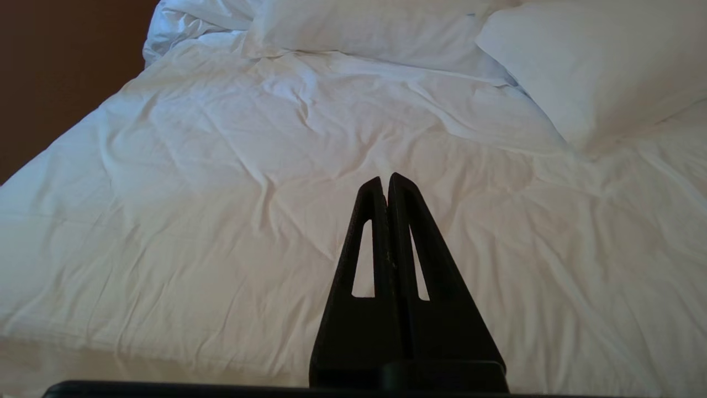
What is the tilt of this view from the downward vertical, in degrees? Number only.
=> 47
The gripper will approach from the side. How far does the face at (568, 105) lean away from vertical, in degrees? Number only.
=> 36
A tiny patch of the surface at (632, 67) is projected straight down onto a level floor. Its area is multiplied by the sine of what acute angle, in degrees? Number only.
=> 59
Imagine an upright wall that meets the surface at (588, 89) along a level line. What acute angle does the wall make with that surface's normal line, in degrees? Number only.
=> 35
